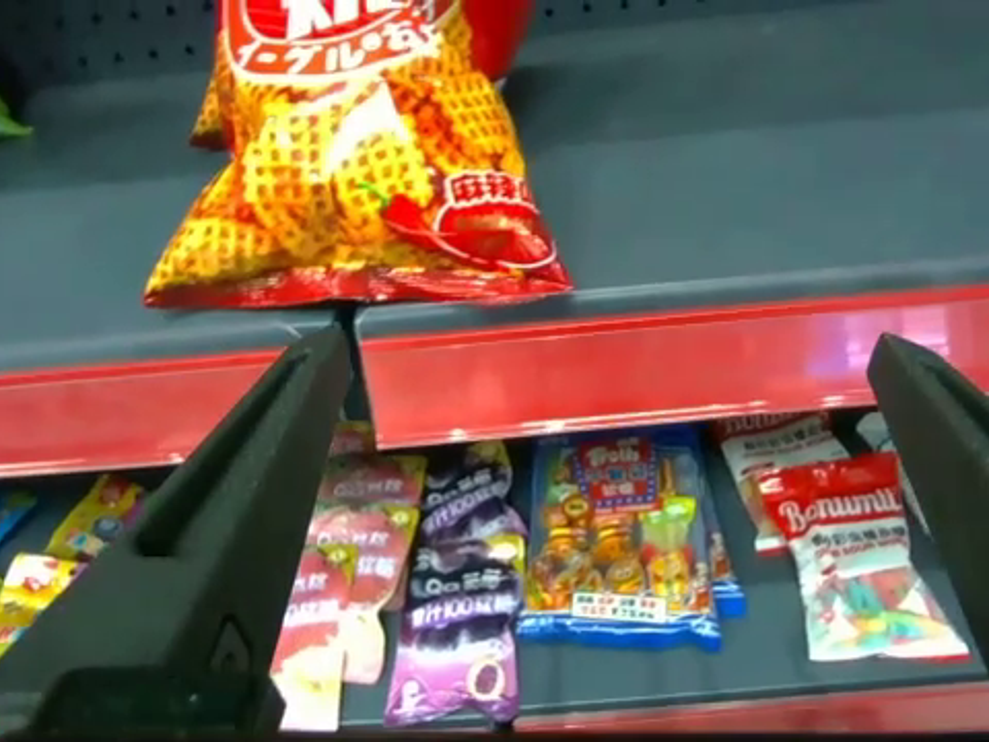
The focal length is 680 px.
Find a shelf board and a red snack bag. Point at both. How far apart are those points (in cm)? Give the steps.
Shelf board: at (938, 184), depth ≈ 26.7 cm
Red snack bag: at (833, 501), depth ≈ 57.7 cm
Offset across the image ≈ 19.8 cm
Depth offset = 57.7 - 26.7 = 31.0 cm
Total distance = √(offset across the image² + depth offset²) = √(19.8² + 31.0²) = 36.8 cm
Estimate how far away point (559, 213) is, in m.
0.28
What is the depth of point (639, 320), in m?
0.23
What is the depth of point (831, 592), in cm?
53.4
